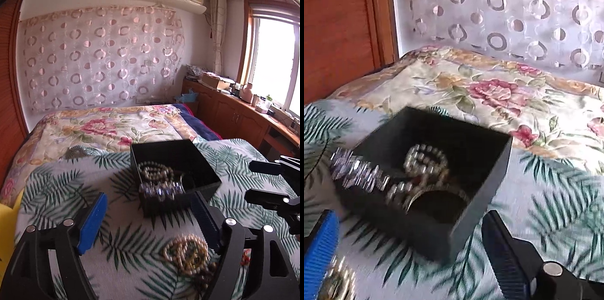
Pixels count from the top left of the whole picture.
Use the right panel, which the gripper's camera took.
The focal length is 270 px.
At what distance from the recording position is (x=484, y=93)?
42.14 inches

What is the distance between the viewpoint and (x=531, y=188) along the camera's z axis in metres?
0.277

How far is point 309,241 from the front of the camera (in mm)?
83

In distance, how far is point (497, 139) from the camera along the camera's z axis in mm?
258

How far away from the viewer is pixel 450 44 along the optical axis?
209.6 centimetres

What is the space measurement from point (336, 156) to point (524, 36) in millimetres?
1929

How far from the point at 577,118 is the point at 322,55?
106.2 cm

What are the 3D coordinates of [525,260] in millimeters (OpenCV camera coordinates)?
(26, 37, 84)

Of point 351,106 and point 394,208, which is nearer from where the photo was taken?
point 394,208

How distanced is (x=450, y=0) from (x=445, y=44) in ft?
1.276

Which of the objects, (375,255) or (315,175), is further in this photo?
(315,175)

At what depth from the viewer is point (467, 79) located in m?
1.184

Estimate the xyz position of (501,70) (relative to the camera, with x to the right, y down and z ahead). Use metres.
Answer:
(0.245, -0.391, 1.268)

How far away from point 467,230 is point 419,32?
2.223 metres

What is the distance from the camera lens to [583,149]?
2.577 feet

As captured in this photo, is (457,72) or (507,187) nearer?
(507,187)

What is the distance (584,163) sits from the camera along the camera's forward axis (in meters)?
0.731
